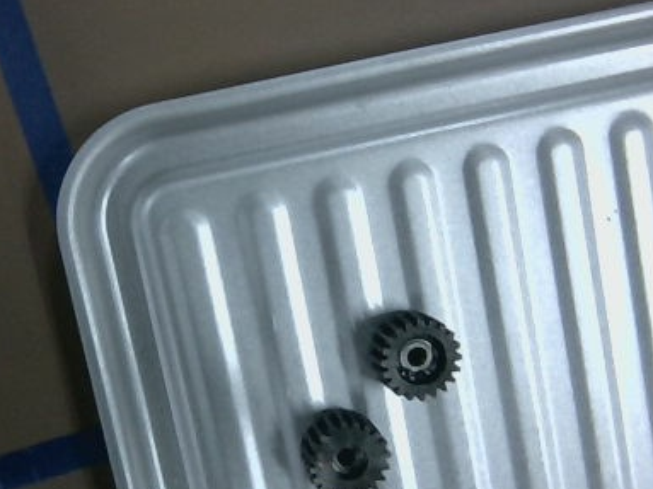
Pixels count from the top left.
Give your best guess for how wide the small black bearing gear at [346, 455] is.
23 mm
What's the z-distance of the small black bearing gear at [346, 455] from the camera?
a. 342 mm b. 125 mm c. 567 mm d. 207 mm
d.
